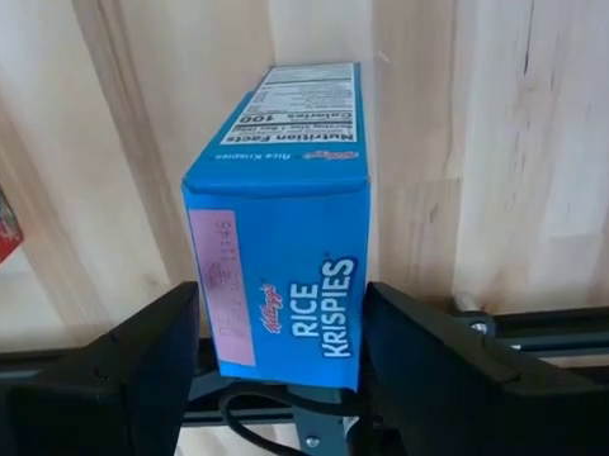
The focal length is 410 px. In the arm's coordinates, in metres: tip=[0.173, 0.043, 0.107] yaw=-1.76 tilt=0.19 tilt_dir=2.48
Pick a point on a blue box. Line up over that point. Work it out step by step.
Blue box: at (275, 185)
Going straight down, the gripper lands at: (285, 300)
Error right in the picture ≈ -0.004 m
Error up in the picture ≈ 0.037 m
Picture right, in the arm's axes = (cos(yaw), sin(yaw)) = (cos(-1.76), sin(-1.76)) = (-0.188, -0.982)
Picture up, in the arm's axes = (-sin(yaw), cos(yaw)) = (0.982, -0.188)
Move = error right × picture right + error up × picture up = -0.004 × (-0.188, -0.982) + 0.037 × (0.982, -0.188) = (0.037, -0.003) m
Goal = tip + move = (0.173, 0.043) + (0.037, -0.003) = (0.210, 0.040) m
Length of the move = √(0.037² + (-0.003)²) = 0.037 m
Lined up to begin with (within 0.02 m)? 0.037 ≥ 0.02, so no
